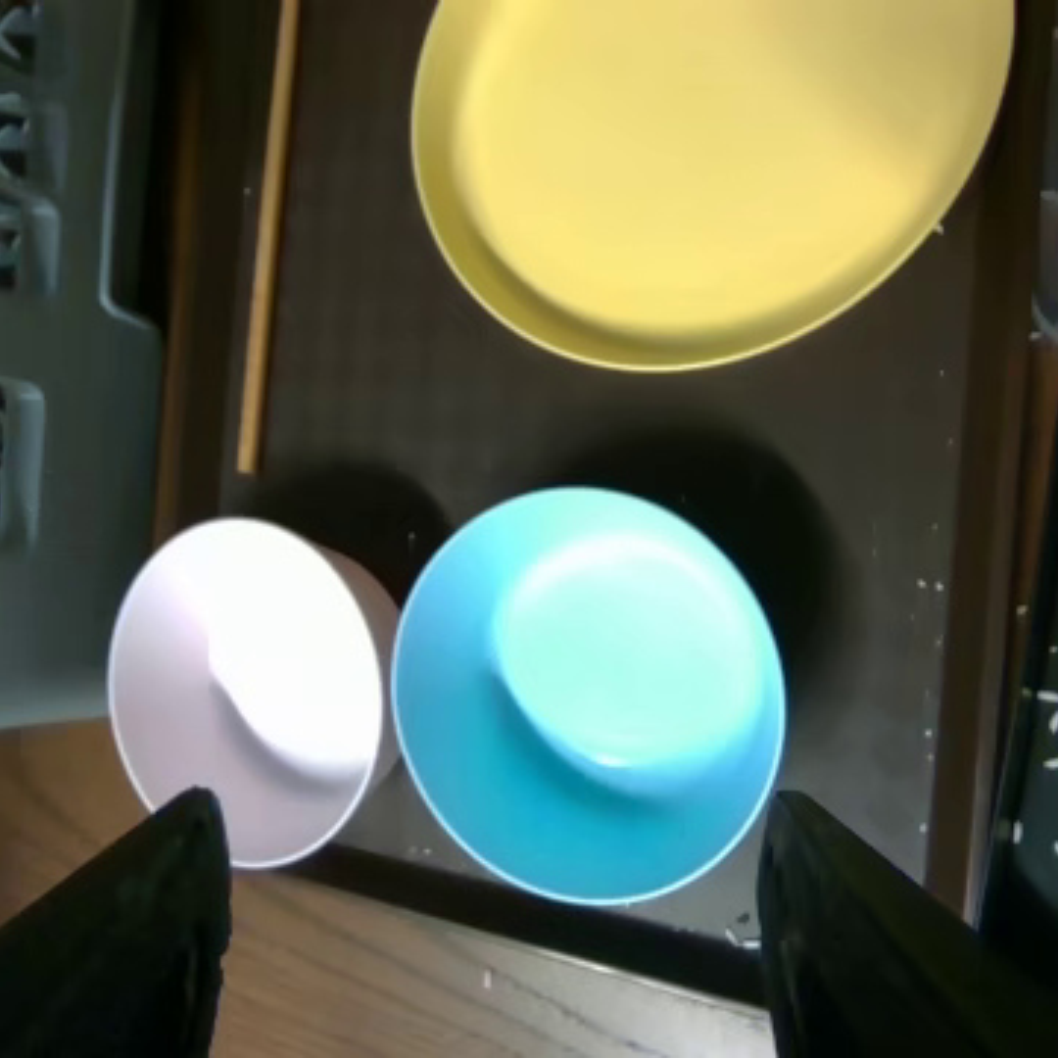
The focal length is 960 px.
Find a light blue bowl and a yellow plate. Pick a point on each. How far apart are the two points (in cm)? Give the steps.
Light blue bowl: pixel (586, 659), depth: about 31.9 cm
Yellow plate: pixel (697, 157), depth: about 30.8 cm
Difference across the image: about 16.8 cm
Depth difference = 31.9 - 30.8 = 1.1 cm
Total distance = sqrt(difference across the image^2 + depth difference^2) = sqrt(16.8^2 + 1.1^2) = 16.8 cm
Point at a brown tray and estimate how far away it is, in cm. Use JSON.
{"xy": [821, 445], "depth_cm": 29.1}
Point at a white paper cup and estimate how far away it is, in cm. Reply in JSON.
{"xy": [260, 618], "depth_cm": 36.5}
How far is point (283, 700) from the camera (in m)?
0.37
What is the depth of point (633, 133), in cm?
31.7
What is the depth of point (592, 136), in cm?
32.3
